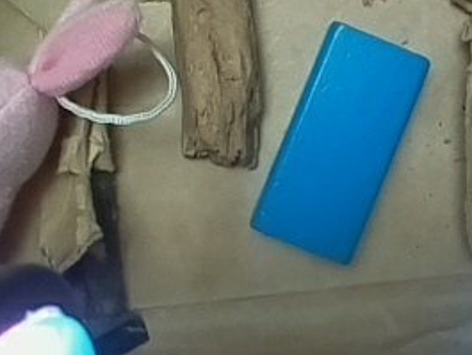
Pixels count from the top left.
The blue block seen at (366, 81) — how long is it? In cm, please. 6.0 cm
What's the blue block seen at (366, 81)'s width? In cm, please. 2.9 cm
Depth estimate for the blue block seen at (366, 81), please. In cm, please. 15.9 cm
